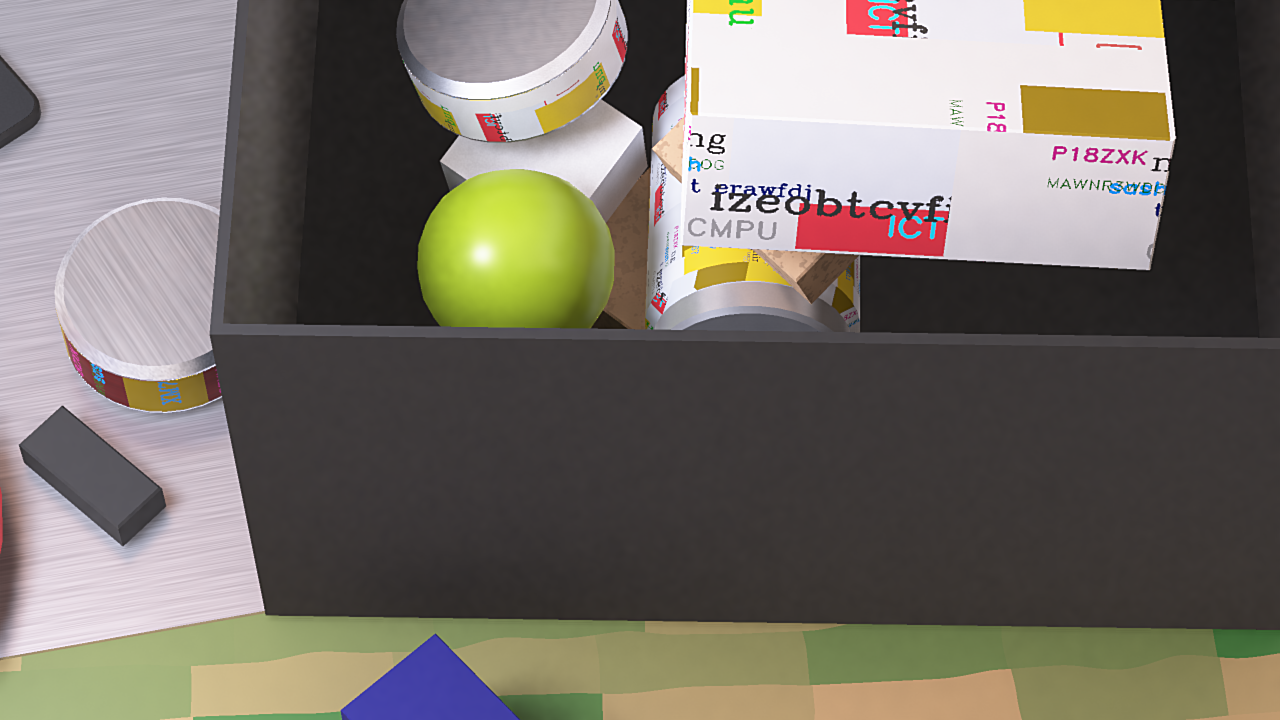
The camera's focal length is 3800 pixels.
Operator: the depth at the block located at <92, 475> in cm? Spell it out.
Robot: One hundred fifty centimetres.
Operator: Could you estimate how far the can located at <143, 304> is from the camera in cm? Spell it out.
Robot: One hundred fifty-one centimetres.
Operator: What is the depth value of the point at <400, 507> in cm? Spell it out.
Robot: One hundred forty centimetres.
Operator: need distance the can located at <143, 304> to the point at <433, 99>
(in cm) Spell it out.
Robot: Sixteen centimetres.
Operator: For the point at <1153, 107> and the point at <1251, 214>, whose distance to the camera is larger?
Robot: The point at <1251, 214>.
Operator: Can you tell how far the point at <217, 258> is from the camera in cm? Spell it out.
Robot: One hundred thirty-one centimetres.
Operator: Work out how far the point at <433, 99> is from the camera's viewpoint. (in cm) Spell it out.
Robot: One hundred forty-four centimetres.
